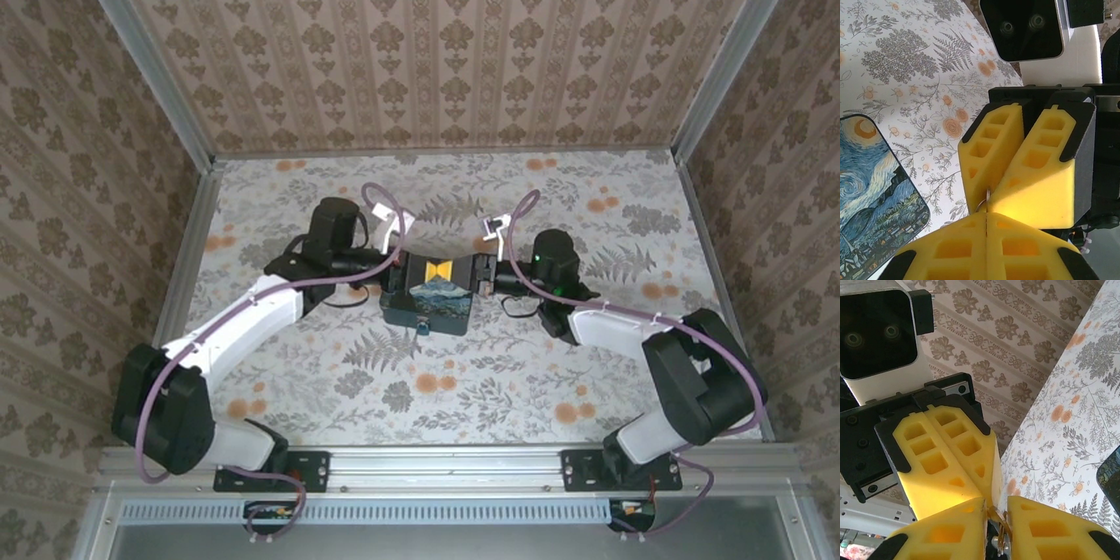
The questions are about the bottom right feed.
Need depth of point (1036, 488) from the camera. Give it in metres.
0.441 m

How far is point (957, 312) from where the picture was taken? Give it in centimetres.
63.2 cm

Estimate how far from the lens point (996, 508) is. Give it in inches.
3.7 in

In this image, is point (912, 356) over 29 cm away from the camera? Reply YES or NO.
NO

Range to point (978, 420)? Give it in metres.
0.124 m

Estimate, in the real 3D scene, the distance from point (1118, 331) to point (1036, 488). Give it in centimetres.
34.3 cm

